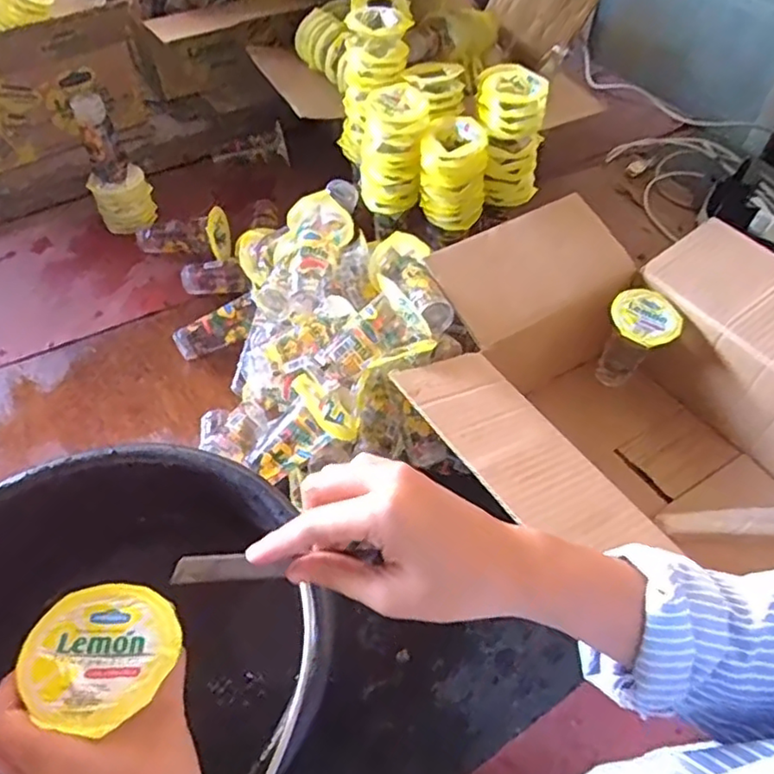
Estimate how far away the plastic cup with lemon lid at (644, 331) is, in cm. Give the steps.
Edge pixels: (595, 376), (677, 310)
Actual span ≈ 12.4 cm
Span in pixels = √((677 - 595)² + (376 - 310)²) = 105 px
Focal length ≈ 620 px
Depth = focal length · actual span / span in pixels = 620 · 12.4 / 105 = 73.2 cm
